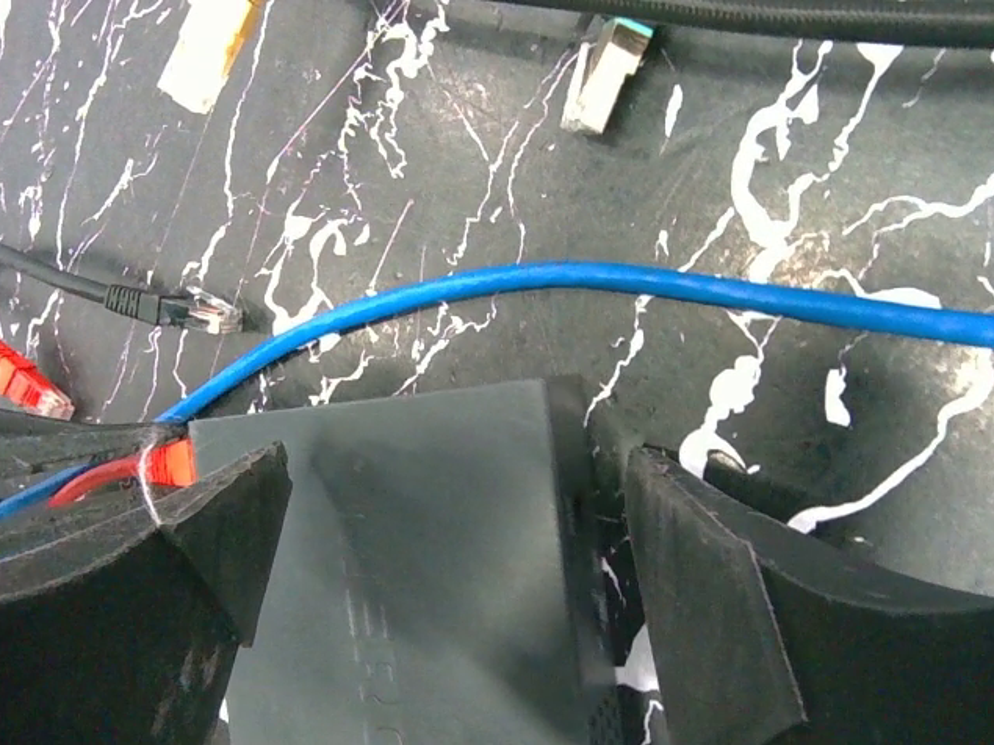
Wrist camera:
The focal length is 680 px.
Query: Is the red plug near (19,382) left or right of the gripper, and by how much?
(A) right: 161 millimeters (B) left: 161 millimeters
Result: B
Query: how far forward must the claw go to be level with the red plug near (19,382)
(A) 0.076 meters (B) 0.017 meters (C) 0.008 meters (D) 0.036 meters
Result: A
